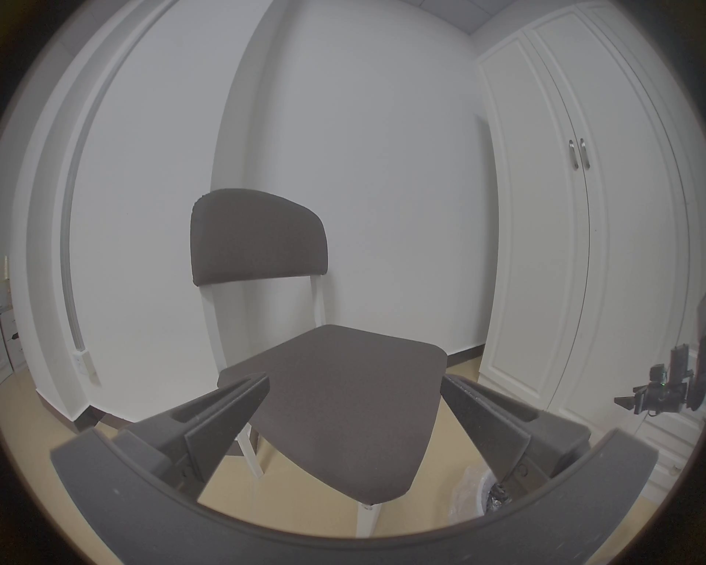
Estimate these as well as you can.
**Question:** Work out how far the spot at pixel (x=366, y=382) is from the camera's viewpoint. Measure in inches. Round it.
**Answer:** 12 in

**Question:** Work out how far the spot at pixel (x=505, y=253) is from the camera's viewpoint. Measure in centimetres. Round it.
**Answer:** 69 cm

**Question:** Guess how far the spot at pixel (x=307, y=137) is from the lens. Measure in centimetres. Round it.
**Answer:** 63 cm

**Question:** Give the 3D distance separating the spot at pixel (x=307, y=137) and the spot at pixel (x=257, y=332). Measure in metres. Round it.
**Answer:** 0.80 m

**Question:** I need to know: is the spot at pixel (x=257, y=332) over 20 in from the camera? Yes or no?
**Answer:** Yes

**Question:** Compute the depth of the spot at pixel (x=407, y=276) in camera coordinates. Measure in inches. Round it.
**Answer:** 33 in

